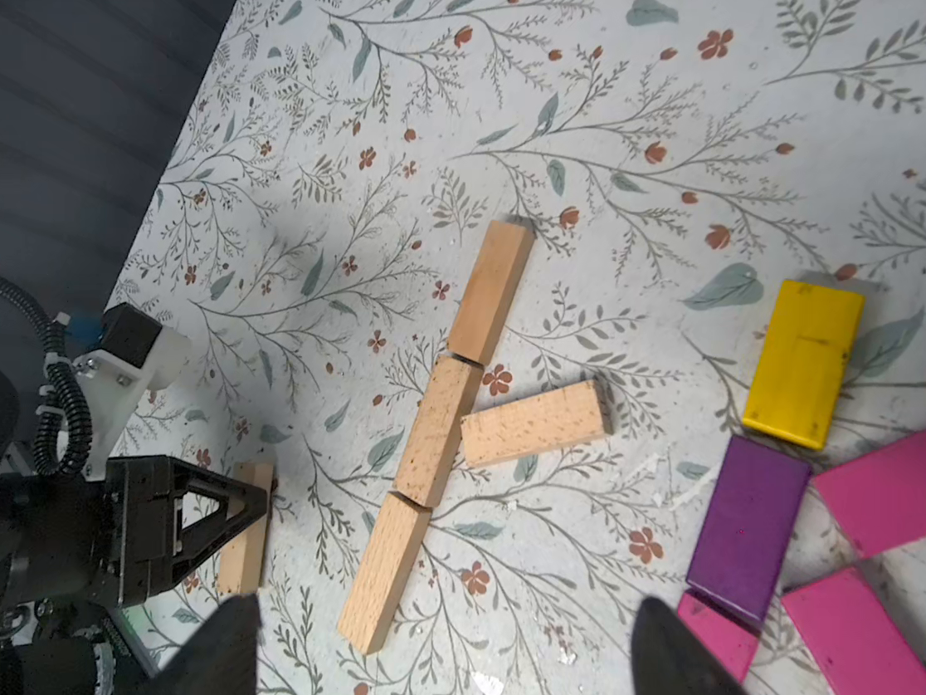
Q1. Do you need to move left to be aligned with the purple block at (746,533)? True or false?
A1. False

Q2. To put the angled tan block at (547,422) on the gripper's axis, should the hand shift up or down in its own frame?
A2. Down

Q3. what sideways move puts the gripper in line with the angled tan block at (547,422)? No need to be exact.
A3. 5 centimeters right

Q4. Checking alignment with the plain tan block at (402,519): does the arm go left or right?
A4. Left

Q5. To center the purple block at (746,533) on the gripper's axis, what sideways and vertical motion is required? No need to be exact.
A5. 12 centimeters right, then 8 centimeters down

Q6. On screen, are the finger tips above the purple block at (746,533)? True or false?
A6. False

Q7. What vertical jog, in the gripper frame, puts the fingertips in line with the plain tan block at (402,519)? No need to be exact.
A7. 14 centimeters down

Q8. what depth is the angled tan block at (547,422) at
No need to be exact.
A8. 27 centimeters

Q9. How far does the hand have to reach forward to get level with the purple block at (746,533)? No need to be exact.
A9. 10 centimeters

